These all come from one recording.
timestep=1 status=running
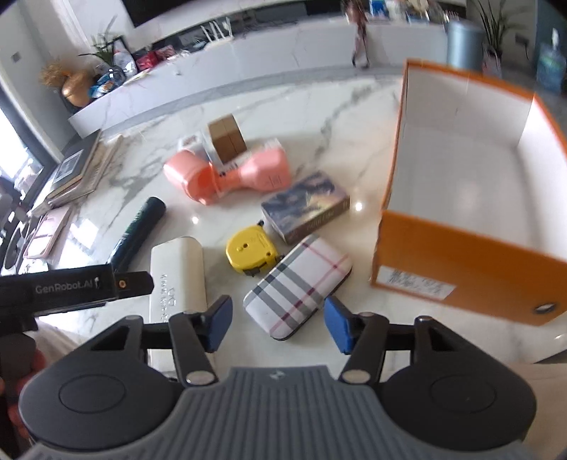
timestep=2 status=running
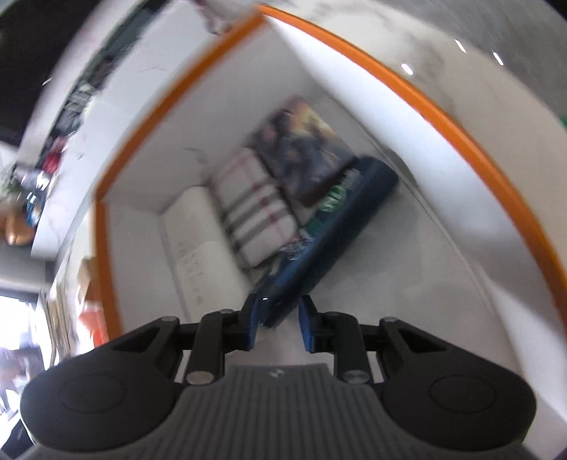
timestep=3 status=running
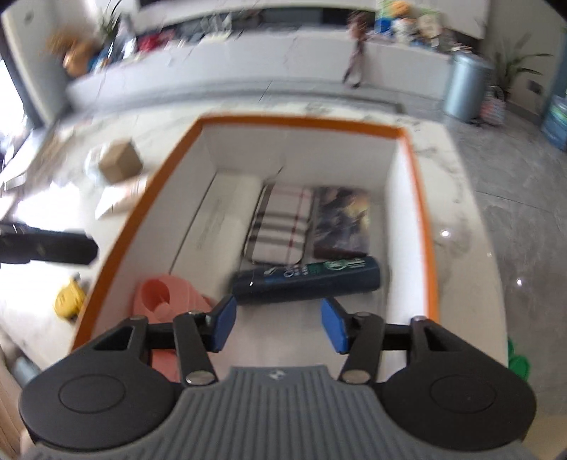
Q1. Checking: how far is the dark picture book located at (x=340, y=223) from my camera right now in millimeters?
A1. 274 millimeters.

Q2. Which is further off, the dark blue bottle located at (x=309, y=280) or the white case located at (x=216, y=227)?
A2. The white case.

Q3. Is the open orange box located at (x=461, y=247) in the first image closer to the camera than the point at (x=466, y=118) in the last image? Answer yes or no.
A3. Yes.

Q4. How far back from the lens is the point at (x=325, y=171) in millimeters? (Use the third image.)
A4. 281 millimeters.

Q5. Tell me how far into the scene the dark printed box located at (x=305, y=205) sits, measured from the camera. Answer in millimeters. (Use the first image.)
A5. 288 millimeters.

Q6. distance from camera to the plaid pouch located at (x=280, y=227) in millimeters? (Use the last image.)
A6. 283 millimeters.

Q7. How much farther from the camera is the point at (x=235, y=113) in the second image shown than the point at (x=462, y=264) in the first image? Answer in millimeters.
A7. 47 millimeters.

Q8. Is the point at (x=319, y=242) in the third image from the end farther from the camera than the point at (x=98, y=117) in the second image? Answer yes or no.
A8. No.

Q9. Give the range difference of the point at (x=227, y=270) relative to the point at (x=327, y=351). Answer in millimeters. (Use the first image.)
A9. 72 millimeters.

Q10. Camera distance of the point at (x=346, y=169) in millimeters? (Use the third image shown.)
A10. 272 millimeters.

